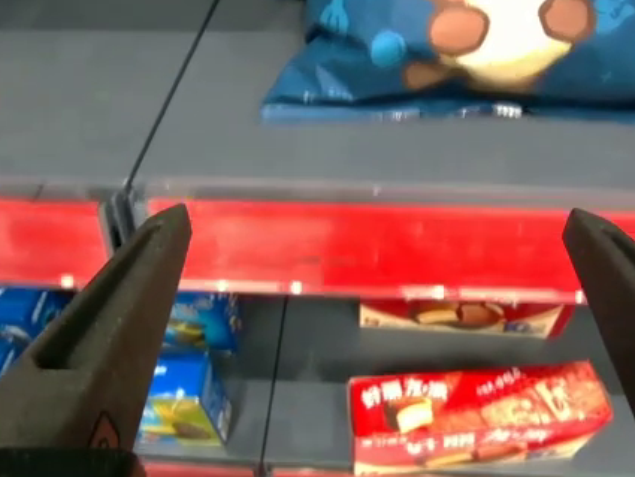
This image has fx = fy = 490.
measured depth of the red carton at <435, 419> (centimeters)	45.6
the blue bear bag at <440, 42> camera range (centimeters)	20.1
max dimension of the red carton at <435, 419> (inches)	9.7
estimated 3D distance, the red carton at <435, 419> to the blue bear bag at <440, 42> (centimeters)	36.1
